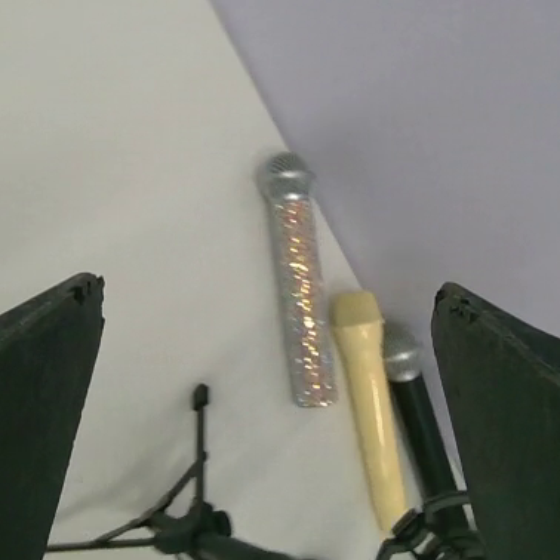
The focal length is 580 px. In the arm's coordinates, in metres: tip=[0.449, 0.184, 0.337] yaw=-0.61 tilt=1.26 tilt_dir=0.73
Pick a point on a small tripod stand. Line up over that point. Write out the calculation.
Small tripod stand: at (199, 537)
Where the gripper would land: (2, 364)
Error right in the picture: about 0.113 m
Error up in the picture: about -0.104 m
Picture right, in the arm's axes = (cos(yaw), sin(yaw)) = (cos(-0.61), sin(-0.61)) = (0.820, -0.573)
Picture up, in the arm's axes = (-sin(yaw), cos(yaw)) = (0.573, 0.820)
Move = error right * picture right + error up * picture up = 0.113 * (0.820, -0.573) + (-0.104) * (0.573, 0.820) = (0.033, -0.150) m
Target = tip + move = (0.449, 0.184) + (0.033, -0.150) = (0.482, 0.034) m
Length of the move = sqrt(0.033^2 + (-0.150)^2) = 0.154 m
Lined up before moving (within 0.02 m)? 0.154 >= 0.02, so no
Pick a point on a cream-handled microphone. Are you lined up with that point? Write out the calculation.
Cream-handled microphone: at (356, 319)
Where the gripper would land: (2, 364)
Error right in the picture: about 0.291 m
Error up in the picture: about 0.053 m
Picture right, in the arm's axes = (cos(yaw), sin(yaw)) = (cos(-0.61), sin(-0.61)) = (0.820, -0.573)
Picture up, in the arm's axes = (-sin(yaw), cos(yaw)) = (0.573, 0.820)
Move = error right * picture right + error up * picture up = 0.291 * (0.820, -0.573) + 0.053 * (0.573, 0.820) = (0.269, -0.123) m
Target = tip + move = (0.449, 0.184) + (0.269, -0.123) = (0.718, 0.061) m
Length of the move = sqrt(0.269^2 + (-0.123)^2) = 0.296 m
Lined up (within 0.02 m)? 0.296 >= 0.02, so no
